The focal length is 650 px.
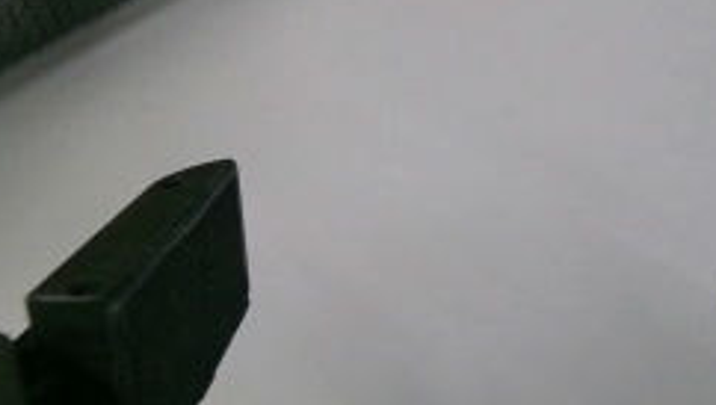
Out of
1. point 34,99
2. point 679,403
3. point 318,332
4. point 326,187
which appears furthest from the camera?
point 34,99

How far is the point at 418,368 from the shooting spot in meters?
0.166

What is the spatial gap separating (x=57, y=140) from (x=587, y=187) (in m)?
0.179

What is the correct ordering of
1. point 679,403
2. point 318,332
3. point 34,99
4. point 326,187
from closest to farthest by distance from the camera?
point 679,403 < point 318,332 < point 326,187 < point 34,99

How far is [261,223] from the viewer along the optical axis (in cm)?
20.1

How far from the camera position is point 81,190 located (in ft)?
0.715

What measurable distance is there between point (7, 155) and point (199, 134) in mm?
65

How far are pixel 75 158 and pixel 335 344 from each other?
11.6 cm

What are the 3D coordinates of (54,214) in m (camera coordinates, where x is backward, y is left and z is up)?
(-0.213, 0.093, -0.003)

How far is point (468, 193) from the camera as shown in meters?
0.197

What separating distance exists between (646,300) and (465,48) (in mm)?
116

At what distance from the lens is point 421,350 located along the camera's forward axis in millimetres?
169

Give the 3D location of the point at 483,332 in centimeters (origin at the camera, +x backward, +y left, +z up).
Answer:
(-17.0, -3.3, -3.4)

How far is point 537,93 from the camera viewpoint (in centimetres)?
22.0

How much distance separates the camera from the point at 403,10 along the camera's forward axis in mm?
257

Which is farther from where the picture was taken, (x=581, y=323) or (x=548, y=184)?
(x=548, y=184)

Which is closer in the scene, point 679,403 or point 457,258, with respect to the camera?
point 679,403

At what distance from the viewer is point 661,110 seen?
20.8 centimetres

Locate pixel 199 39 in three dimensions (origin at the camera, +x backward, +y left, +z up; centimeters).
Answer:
(-25.9, 6.2, 6.5)

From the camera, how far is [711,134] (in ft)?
0.654

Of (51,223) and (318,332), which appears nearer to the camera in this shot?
(318,332)

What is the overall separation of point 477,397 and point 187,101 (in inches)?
5.76

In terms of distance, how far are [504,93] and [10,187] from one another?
16.7cm
